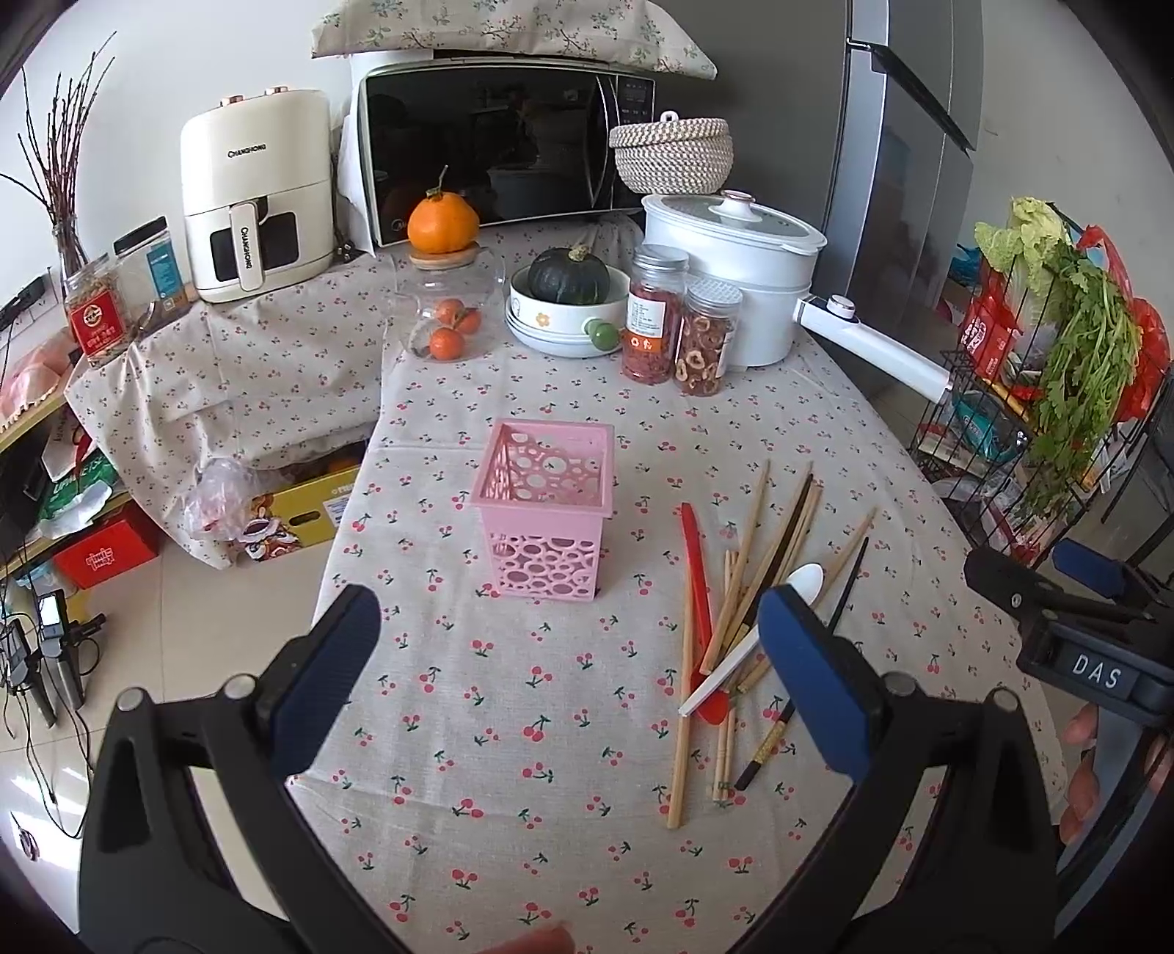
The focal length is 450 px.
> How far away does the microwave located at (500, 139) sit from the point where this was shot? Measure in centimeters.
49.6 cm
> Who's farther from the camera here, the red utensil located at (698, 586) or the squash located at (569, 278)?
the squash
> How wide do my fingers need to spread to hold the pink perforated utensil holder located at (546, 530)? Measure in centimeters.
7.3 cm
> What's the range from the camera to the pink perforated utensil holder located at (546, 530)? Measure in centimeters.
25.0 cm
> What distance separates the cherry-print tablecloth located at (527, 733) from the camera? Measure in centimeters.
23.1 cm
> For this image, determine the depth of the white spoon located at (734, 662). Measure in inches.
9.7 in
